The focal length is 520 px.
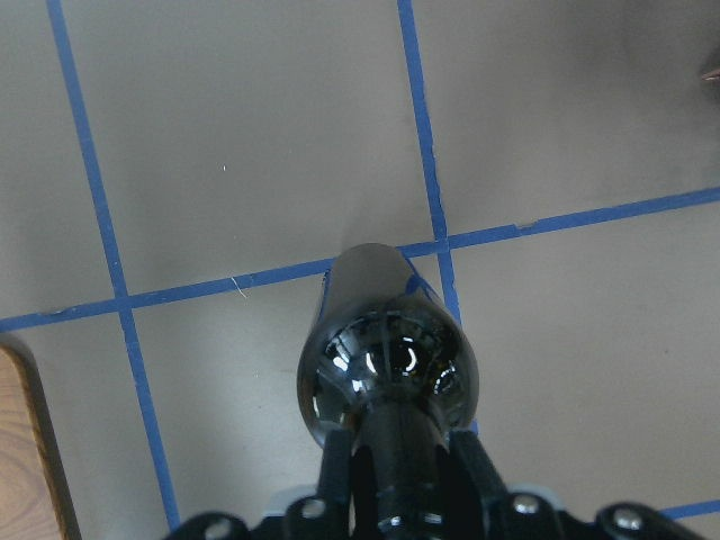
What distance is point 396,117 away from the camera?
0.373 m

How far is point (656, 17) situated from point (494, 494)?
37.7cm

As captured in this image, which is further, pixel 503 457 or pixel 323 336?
pixel 503 457

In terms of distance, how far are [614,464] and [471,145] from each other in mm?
267

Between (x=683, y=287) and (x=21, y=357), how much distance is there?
0.501 meters

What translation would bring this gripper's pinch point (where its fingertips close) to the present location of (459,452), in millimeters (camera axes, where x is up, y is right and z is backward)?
(7, 15, 16)

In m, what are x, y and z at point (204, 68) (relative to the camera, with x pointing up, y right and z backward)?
(0.144, -0.112, -0.372)

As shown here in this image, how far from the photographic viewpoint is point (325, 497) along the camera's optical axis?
0.118 m

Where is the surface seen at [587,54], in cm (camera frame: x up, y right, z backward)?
(15.1, 15.8, -36.6)

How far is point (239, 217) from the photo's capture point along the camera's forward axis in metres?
0.384

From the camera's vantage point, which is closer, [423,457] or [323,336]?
[423,457]

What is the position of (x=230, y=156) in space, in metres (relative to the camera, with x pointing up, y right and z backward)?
(0.082, -0.096, -0.379)

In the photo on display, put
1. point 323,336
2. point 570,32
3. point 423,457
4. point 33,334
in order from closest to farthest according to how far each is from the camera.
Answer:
point 423,457 < point 323,336 < point 570,32 < point 33,334

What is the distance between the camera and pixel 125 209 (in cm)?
38.5

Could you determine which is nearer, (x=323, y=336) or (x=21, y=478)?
(x=323, y=336)

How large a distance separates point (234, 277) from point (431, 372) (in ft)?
0.783

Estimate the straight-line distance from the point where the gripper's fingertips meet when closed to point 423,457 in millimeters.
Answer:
21

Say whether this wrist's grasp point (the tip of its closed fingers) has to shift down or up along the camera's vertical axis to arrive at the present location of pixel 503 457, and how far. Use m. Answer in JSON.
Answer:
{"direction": "down", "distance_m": 0.086}

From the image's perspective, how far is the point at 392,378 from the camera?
0.179m

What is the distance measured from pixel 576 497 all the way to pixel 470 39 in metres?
0.352

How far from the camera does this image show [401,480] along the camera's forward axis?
0.426 feet

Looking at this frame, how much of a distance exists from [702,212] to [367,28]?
10.82 inches

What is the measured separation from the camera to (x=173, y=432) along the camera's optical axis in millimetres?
405

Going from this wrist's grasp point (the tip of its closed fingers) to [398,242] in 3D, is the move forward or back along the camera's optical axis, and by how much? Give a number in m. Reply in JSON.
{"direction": "forward", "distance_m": 0.224}

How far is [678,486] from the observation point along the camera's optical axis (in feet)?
1.323

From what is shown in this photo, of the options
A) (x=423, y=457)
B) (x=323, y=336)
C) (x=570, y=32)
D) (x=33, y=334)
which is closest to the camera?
(x=423, y=457)

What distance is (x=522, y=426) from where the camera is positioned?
39.9cm
